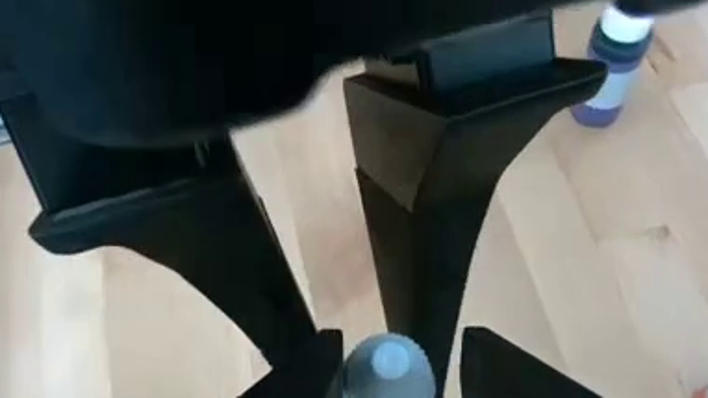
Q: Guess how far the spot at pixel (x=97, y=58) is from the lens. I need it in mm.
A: ~37 millimeters
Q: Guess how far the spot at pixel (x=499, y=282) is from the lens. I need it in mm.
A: ~384 millimeters
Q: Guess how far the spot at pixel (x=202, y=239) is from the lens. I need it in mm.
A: ~92 millimeters
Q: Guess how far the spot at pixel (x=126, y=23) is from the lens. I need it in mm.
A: ~36 millimeters
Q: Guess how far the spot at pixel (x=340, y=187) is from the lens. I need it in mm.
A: ~433 millimeters
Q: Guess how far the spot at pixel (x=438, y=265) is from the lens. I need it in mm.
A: ~111 millimeters
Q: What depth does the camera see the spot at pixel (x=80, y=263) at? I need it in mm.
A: ~429 millimeters
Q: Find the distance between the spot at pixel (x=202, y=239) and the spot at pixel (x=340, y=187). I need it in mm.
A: ~341 millimeters
